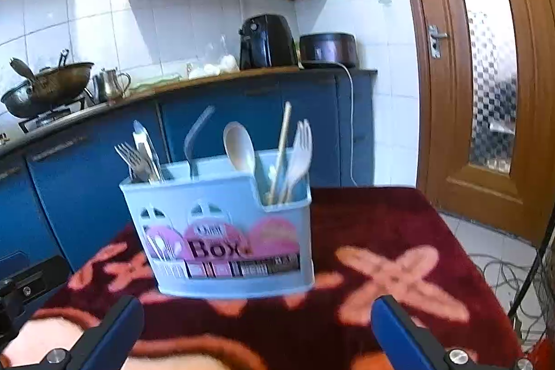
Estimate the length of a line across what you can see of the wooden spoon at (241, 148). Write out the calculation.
Actual size ~ 2.8 cm
Edges: (226, 154), (253, 145)
Apparent size = sqrt((253 - 226)**2 + (154 - 145)**2) = 28 px
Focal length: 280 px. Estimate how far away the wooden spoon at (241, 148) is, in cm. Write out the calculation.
Depth = focal length * actual size / apparent size = 280 * 2.8 / 28 = 28.0 cm
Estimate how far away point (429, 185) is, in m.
1.355
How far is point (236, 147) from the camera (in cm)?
27.8
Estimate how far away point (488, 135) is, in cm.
98.6
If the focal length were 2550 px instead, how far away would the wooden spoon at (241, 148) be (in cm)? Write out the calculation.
Depth = focal length * actual size / apparent size = 2550 * 2.8 / 28 = 255.0 cm
